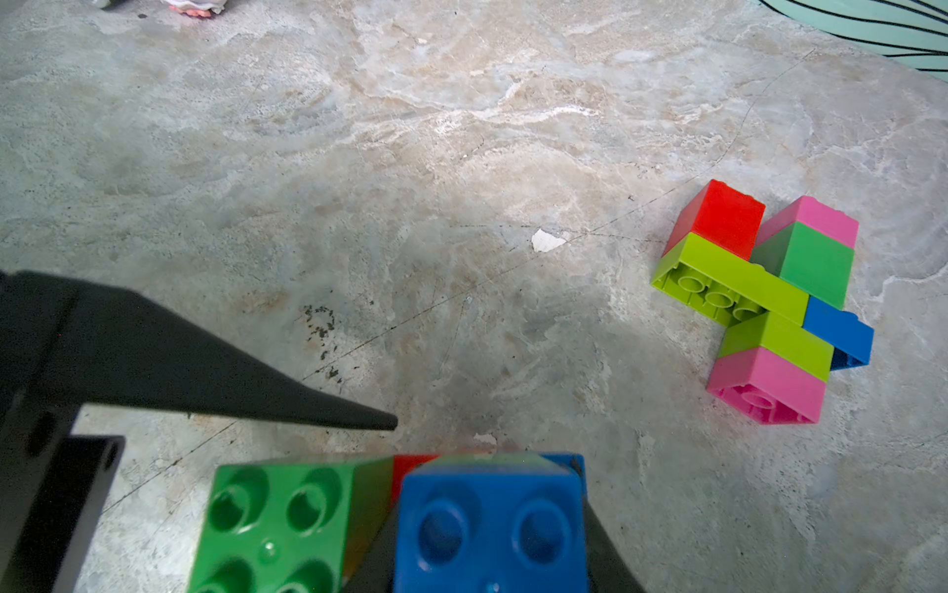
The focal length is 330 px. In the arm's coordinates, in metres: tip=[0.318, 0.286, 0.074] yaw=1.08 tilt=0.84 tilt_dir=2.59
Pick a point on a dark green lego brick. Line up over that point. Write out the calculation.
Dark green lego brick: pixel (801, 256)
Going straight down, the gripper lands at: (484, 483)
Gap right in the picture: about 0.179 m
Gap up in the picture: about 0.099 m
Picture right, in the arm's axes = (cos(yaw), sin(yaw)) = (cos(1.08), sin(1.08)) = (0.471, 0.882)
Picture up, in the arm's axes = (-sin(yaw), cos(yaw)) = (-0.882, 0.471)
Move = gap right * picture right + gap up * picture up = 0.179 * (0.471, 0.882) + 0.099 * (-0.882, 0.471) = (-0.003, 0.205) m
New position = tip + move = (0.318, 0.286) + (-0.003, 0.205) = (0.315, 0.491) m
Distance to move = sqrt((-0.003)^2 + 0.205^2) = 0.205 m
Lined up before moving (within 0.02 m)? 0.205 >= 0.02, so no
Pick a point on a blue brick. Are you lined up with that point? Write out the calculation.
Blue brick: pixel (831, 324)
Going straight down, the gripper lands at: (484, 483)
Gap right in the picture: about 0.180 m
Gap up in the picture: about 0.062 m
Picture right, in the arm's axes = (cos(yaw), sin(yaw)) = (cos(1.08), sin(1.08)) = (0.471, 0.882)
Picture up, in the arm's axes = (-sin(yaw), cos(yaw)) = (-0.882, 0.471)
Move = gap right * picture right + gap up * picture up = 0.180 * (0.471, 0.882) + 0.062 * (-0.882, 0.471) = (0.030, 0.188) m
New position = tip + move = (0.318, 0.286) + (0.030, 0.188) = (0.348, 0.474) m
Distance to move = sqrt(0.030^2 + 0.188^2) = 0.190 m
Lined up (within 0.02 m)? 0.190 >= 0.02, so no
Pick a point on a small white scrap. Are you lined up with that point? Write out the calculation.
Small white scrap: pixel (544, 241)
Going straight down, the gripper lands at: (484, 483)
Gap right in the picture: about 0.042 m
Gap up in the picture: about 0.119 m
Picture right, in the arm's axes = (cos(yaw), sin(yaw)) = (cos(1.08), sin(1.08)) = (0.471, 0.882)
Picture up, in the arm's axes = (-sin(yaw), cos(yaw)) = (-0.882, 0.471)
Move = gap right * picture right + gap up * picture up = 0.042 * (0.471, 0.882) + 0.119 * (-0.882, 0.471) = (-0.085, 0.093) m
New position = tip + move = (0.318, 0.286) + (-0.085, 0.093) = (0.233, 0.379) m
Distance to move = sqrt((-0.085)^2 + 0.093^2) = 0.126 m
Lined up (within 0.02 m)? 0.126 >= 0.02, so no
